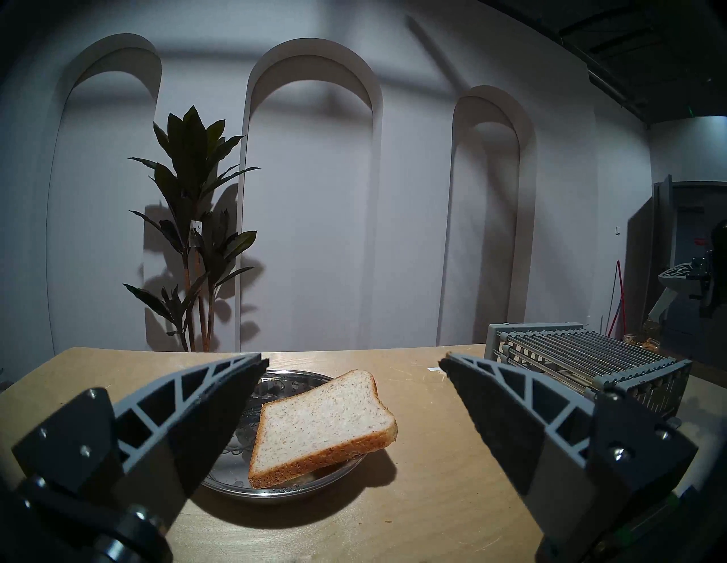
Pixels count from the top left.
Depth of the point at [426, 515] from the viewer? Somewhere near 18.9 centimetres.
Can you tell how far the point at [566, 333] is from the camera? Estimated at 43.4 centimetres.
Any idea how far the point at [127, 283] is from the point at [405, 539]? Looks like 194.1 centimetres.
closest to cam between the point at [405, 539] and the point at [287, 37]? Pretty sure it's the point at [405, 539].
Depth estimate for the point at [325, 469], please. Depth: 22.3 centimetres.
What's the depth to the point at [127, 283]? Approximately 148.5 centimetres.
